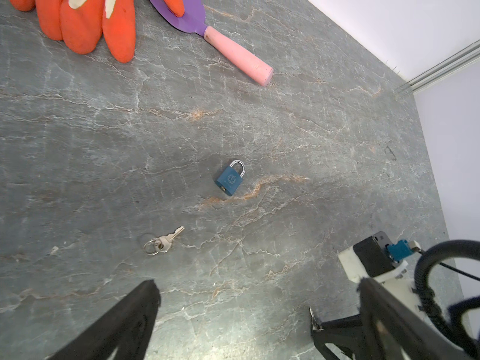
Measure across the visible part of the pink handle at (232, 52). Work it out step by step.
Actual size ≈ 10.5 cm
Edges: (204, 32), (270, 79)
Apparent size = √((270 − 204)² + (79 − 32)²) = 81 px
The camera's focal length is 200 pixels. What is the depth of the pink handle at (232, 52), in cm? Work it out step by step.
Distance = focal length × actual size ÷ apparent size = 200 × 10.5 ÷ 81 = 25.9 cm
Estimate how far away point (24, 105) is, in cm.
16.7
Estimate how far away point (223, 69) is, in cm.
28.3
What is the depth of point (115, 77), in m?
0.208
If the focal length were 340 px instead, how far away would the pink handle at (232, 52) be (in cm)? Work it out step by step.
Distance = focal length × actual size ÷ apparent size = 340 × 10.5 ÷ 81 = 44.1 cm
